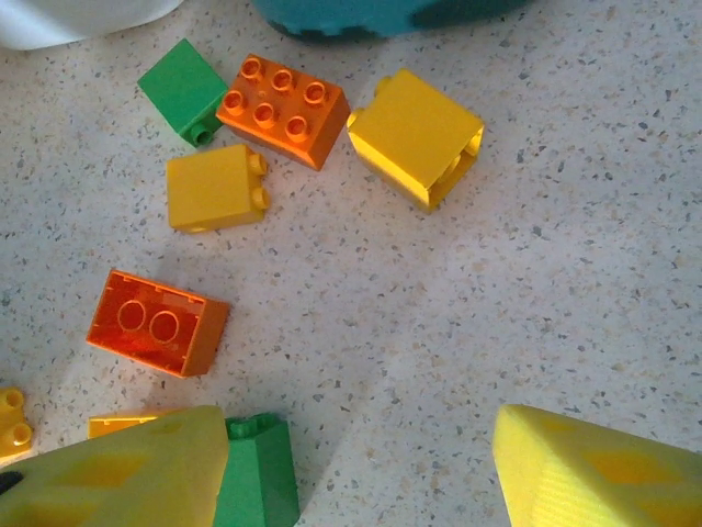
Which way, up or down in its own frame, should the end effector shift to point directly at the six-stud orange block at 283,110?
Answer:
up
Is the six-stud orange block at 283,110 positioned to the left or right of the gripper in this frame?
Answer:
left
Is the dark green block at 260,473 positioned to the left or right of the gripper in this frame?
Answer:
left
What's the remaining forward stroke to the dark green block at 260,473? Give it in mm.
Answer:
~32 mm
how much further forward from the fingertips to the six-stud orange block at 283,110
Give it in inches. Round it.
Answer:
~5 in
